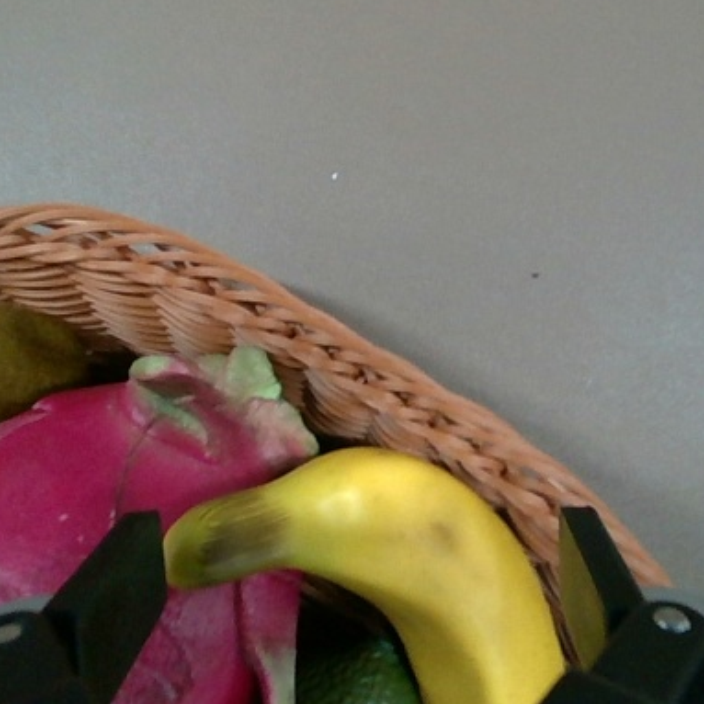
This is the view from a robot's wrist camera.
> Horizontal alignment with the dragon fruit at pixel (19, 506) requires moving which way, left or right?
Left!
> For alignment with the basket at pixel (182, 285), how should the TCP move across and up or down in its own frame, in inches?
Move the gripper 2.1 in left and 1.9 in up.
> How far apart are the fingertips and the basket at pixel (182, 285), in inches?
Approximately 3.4 in.
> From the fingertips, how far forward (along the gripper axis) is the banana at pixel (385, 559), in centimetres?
0.9 cm in the pointing direction.
